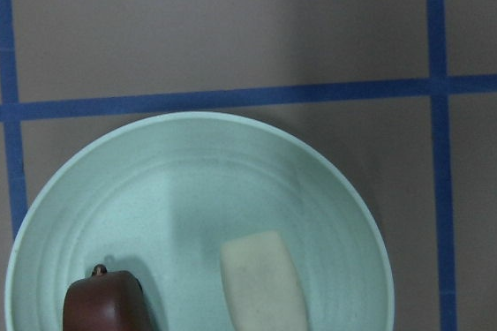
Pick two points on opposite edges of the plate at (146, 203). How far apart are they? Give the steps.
True span ≈ 19.0 cm
Edges: (10, 260), (387, 260)
Apparent span = 387 - 10 = 377 px
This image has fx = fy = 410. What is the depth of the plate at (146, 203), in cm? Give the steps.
Distance = focal length * true span / apparent span = 410 * 19.0 / 377 = 20.7 cm
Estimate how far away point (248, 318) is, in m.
0.22
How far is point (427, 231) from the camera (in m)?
0.23
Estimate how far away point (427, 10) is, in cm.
22.4
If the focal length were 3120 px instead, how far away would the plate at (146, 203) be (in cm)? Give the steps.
Distance = focal length * true span / apparent span = 3120 * 19.0 / 377 = 157.2 cm
